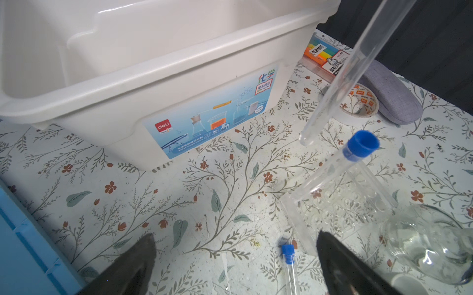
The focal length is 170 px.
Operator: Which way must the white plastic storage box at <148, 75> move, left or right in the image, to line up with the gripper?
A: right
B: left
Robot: A
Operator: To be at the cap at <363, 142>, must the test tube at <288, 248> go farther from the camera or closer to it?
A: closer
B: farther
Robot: A
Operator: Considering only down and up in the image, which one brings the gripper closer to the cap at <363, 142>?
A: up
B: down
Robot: A
